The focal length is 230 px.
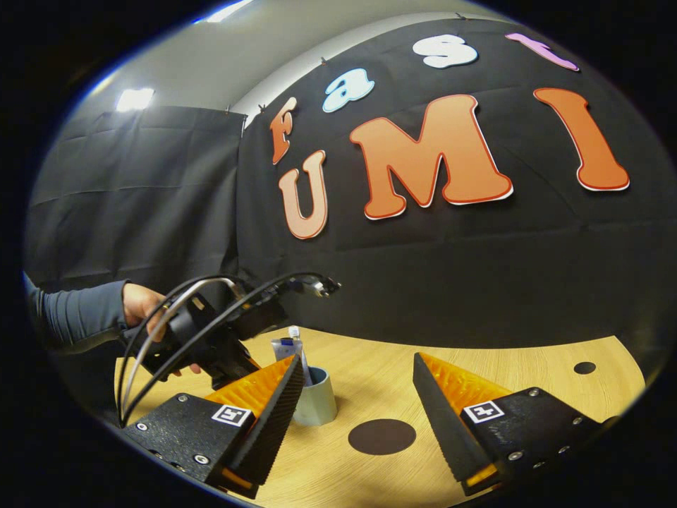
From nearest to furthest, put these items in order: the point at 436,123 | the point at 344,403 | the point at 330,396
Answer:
the point at 330,396 < the point at 344,403 < the point at 436,123

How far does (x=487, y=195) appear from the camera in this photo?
36.4 centimetres

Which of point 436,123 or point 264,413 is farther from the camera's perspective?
point 436,123

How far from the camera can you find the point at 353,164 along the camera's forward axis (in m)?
0.602

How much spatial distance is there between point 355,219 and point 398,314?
0.315 meters

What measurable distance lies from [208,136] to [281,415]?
1.426 m

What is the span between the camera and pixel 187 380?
1.192 ft

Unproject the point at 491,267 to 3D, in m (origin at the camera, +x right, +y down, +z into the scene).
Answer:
(0.309, 0.030, 0.381)

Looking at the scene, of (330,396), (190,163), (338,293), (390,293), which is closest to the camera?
(330,396)

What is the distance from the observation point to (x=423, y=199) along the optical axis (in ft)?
1.541

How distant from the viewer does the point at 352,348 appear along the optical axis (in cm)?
57.1

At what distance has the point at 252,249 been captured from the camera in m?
0.974

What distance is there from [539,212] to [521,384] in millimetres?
362

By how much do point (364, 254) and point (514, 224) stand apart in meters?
0.389

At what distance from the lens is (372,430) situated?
0.219 metres

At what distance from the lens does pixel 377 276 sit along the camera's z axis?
588 mm

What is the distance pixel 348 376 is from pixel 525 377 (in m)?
0.365

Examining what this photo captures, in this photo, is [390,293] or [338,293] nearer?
[390,293]

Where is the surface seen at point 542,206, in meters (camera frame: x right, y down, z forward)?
(0.383, -0.108, 0.285)

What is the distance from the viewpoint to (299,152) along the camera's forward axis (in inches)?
30.75

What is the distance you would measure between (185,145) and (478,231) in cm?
138.3

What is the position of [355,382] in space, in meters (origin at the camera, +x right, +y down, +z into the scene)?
(0.029, 0.291, 0.381)

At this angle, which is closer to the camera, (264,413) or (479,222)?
(264,413)
